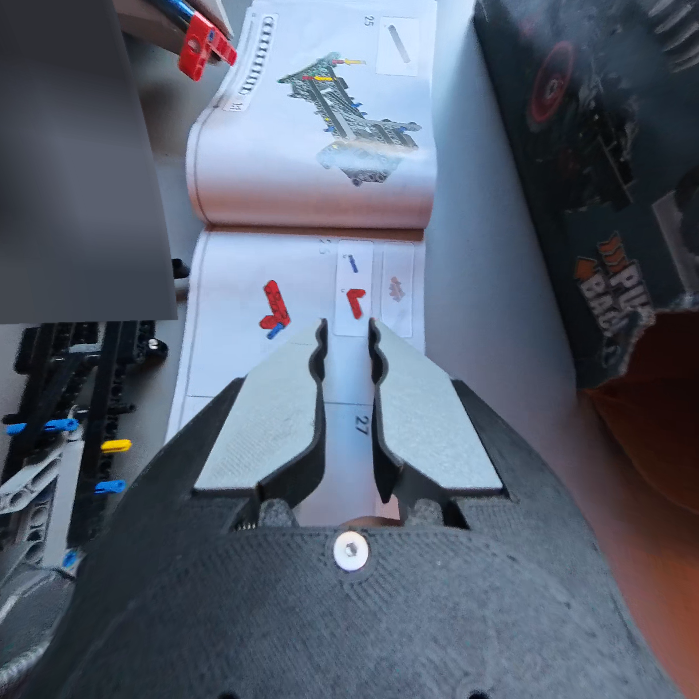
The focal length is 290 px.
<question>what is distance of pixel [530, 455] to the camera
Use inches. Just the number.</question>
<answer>2.8</answer>
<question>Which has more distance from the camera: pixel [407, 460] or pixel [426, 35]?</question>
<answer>pixel [426, 35]</answer>
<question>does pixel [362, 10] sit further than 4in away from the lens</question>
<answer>yes</answer>
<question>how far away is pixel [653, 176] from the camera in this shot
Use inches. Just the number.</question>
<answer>3.9</answer>
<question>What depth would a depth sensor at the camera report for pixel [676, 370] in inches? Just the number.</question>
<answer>5.6</answer>
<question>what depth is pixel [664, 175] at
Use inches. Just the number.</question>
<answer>3.8</answer>
